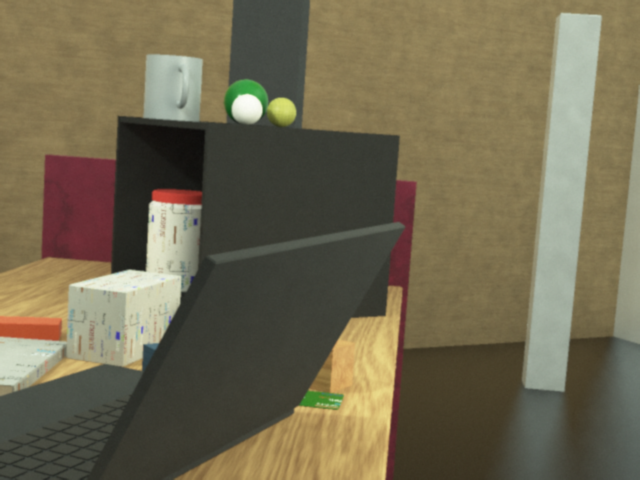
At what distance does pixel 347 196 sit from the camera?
4.340 ft

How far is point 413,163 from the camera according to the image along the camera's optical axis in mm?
4223

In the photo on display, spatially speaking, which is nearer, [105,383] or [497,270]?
[105,383]

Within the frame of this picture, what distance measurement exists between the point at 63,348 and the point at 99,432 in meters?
0.287

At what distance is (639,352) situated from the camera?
4596 mm

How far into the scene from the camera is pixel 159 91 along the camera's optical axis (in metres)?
1.400

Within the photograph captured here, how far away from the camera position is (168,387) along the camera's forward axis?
0.594 m

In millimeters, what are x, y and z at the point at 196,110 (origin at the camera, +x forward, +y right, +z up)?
(1426, -180, 189)

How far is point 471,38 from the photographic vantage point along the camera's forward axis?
4281mm

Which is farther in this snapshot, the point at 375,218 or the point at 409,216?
the point at 409,216

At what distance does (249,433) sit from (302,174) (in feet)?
1.761

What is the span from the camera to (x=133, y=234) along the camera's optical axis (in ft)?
4.912

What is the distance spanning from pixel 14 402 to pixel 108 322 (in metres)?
0.196

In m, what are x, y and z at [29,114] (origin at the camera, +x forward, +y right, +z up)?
(3.422, -1.018, 0.440)

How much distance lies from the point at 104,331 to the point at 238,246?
10.89 inches

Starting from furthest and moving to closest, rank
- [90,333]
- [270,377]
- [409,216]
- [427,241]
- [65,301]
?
[427,241] > [409,216] > [65,301] > [90,333] > [270,377]

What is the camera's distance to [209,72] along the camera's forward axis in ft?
12.208
